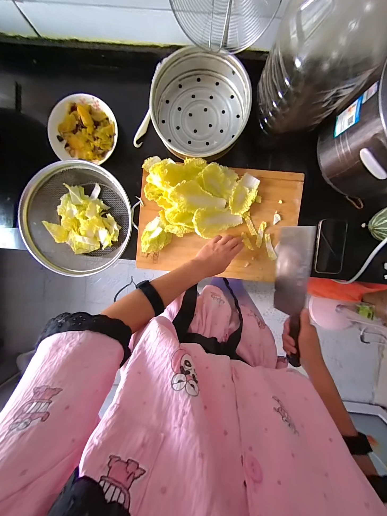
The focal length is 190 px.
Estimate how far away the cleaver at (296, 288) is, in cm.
44.9
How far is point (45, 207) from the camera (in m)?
0.46
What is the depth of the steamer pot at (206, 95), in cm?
48.4
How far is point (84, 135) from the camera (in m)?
0.48
